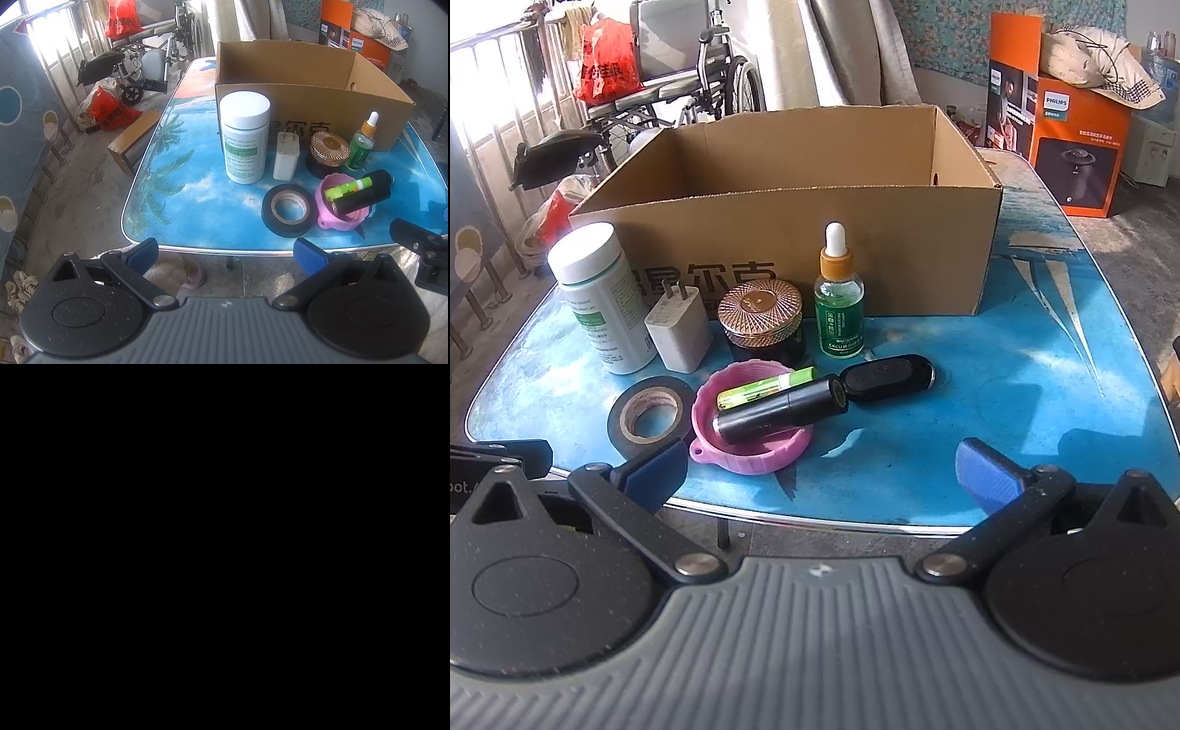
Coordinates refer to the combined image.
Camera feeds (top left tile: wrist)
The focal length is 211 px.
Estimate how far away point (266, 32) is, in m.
1.13
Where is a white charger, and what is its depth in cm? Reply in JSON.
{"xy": [286, 157], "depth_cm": 24.8}
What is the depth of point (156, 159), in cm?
33.0
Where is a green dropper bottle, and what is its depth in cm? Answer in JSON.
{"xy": [363, 142], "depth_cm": 24.7}
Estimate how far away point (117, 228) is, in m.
0.80
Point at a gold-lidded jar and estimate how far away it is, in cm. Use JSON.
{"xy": [329, 153], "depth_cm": 25.0}
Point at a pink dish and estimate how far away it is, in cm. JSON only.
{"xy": [340, 218], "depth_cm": 23.4}
